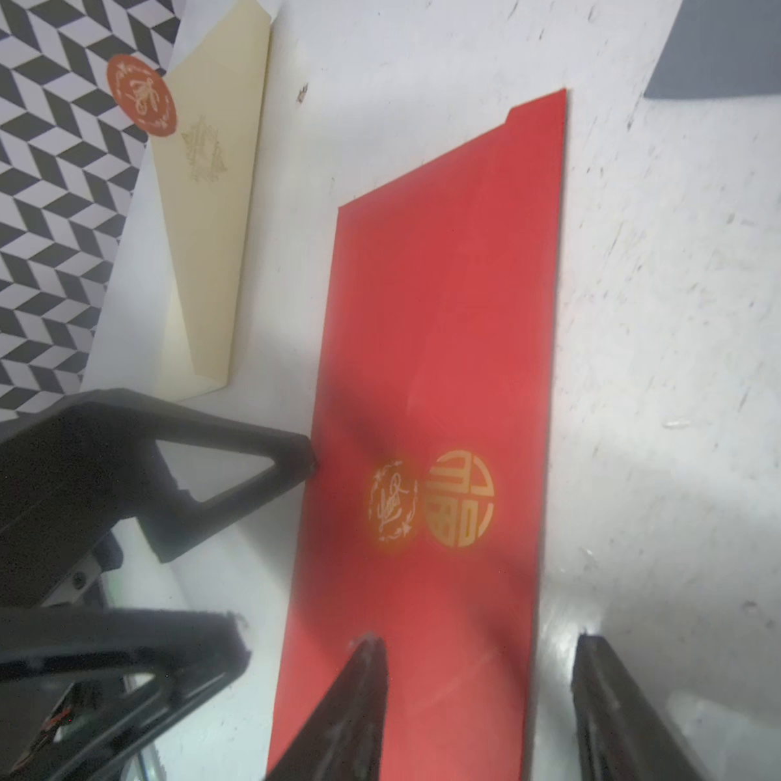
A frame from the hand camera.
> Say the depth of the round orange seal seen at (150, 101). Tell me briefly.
201 mm or so.
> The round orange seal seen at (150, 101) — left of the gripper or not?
Yes.
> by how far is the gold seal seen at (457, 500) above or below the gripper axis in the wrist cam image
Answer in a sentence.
The gold seal seen at (457, 500) is 9 mm up.
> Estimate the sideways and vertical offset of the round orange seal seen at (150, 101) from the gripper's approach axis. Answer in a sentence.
To center the round orange seal seen at (150, 101) on the tool axis, the gripper moves 143 mm left and 116 mm up.
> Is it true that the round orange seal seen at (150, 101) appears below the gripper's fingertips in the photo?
No.
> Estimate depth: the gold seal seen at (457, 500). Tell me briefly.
Somewhere near 126 mm.
